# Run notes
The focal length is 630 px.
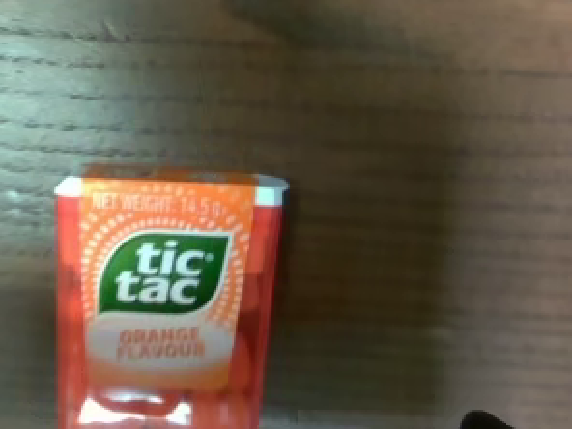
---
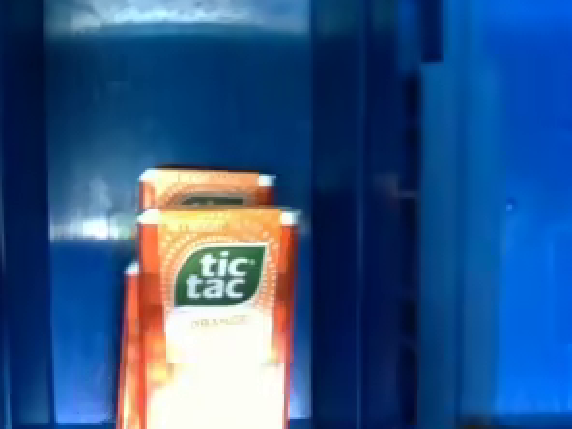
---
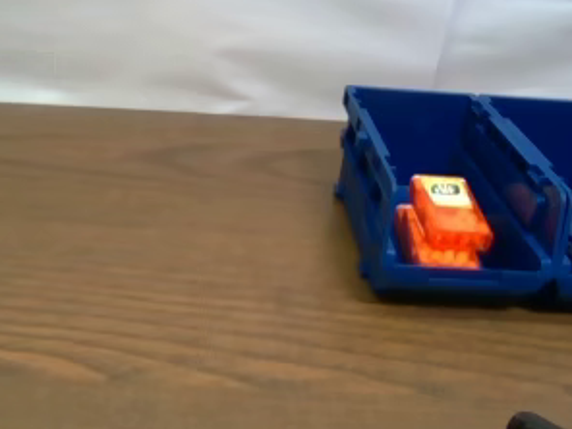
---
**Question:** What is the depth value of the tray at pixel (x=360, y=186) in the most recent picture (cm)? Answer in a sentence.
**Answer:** I'd estimate 43.6 centimeters.

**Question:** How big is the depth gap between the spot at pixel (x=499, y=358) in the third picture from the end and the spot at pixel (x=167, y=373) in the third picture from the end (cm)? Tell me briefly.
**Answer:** 3.2 centimeters behind.

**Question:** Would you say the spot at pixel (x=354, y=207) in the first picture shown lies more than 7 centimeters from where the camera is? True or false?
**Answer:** True.

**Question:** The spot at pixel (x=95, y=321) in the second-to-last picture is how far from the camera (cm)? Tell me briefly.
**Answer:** 18.7 centimeters from the camera.

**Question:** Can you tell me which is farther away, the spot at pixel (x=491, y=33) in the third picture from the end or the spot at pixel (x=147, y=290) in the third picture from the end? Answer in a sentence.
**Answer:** That's the spot at pixel (x=491, y=33) in the third picture from the end.

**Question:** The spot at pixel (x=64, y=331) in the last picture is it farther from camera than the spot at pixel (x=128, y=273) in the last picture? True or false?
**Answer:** False.

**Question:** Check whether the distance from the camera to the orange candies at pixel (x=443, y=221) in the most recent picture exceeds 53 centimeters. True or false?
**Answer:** False.

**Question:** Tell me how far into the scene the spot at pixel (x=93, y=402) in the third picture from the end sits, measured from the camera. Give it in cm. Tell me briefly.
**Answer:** Close to 10.7 centimeters.

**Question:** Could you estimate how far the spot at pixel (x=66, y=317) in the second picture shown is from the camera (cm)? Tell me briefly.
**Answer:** Estimated at 18.5 centimeters.

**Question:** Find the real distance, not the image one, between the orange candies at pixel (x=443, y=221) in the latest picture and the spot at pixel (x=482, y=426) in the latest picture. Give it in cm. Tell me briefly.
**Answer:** 12.9 centimeters or so.

